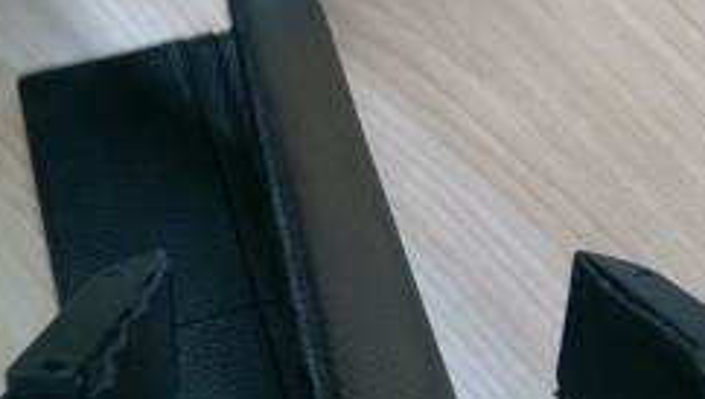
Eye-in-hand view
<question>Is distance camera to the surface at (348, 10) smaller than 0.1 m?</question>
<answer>No</answer>
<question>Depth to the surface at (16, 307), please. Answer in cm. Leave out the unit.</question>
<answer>17.9</answer>
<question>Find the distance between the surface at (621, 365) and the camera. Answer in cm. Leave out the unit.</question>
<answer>8.5</answer>
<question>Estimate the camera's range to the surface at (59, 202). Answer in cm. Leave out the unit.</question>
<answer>18.9</answer>
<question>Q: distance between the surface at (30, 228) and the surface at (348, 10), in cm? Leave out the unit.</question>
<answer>13.3</answer>
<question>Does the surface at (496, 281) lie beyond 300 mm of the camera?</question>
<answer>No</answer>
